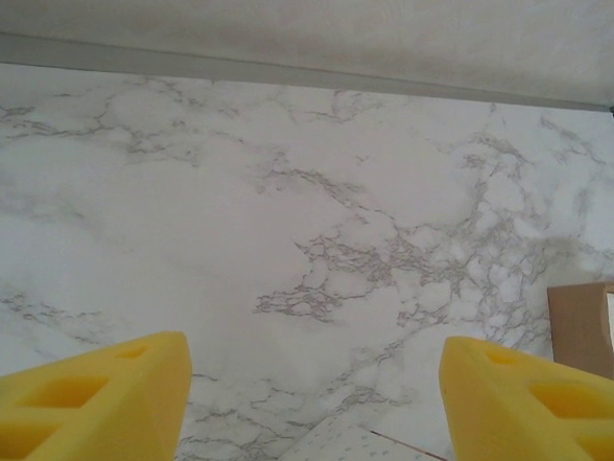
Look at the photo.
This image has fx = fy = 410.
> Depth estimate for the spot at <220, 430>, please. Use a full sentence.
The spot at <220, 430> has a depth from the camera of 24.9 cm.
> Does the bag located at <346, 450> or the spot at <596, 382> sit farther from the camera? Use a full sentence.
Depth comparison of the bag located at <346, 450> and the spot at <596, 382>: the farther is the bag located at <346, 450>.
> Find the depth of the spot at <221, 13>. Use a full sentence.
Measured from the camera, the spot at <221, 13> is 27.4 cm away.
